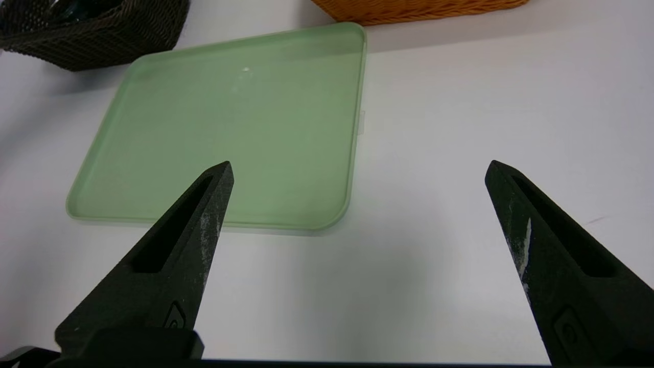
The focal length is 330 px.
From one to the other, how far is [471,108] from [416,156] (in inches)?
2.88

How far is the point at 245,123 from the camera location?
1.321ft

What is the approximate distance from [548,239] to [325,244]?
0.791ft

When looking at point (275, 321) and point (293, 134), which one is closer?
point (275, 321)

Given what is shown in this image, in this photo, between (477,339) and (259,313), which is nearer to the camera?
(477,339)

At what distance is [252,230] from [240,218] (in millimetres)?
20

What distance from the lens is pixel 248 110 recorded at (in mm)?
411

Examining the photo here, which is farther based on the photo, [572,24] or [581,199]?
[572,24]

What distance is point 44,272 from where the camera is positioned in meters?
0.404

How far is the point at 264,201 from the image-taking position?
349 millimetres

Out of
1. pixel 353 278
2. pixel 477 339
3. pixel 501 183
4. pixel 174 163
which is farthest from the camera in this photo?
pixel 174 163

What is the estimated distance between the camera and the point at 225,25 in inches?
19.85

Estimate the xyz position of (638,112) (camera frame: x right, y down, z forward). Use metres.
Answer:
(0.262, -0.063, 0.279)

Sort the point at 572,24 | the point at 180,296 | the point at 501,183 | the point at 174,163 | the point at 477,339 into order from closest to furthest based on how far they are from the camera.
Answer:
the point at 180,296 < the point at 501,183 < the point at 477,339 < the point at 572,24 < the point at 174,163

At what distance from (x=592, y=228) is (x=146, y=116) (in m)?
0.523

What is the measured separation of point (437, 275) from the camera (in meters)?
0.272

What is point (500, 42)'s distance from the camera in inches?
13.67

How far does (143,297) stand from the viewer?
6.6 centimetres

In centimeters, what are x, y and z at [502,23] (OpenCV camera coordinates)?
(18.7, -17.6, 35.6)

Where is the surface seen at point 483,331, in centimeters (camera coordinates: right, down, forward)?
(11.6, 10.9, 24.7)

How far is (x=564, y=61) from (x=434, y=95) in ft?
0.406

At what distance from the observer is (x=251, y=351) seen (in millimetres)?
291

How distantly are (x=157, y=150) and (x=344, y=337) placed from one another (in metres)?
0.333
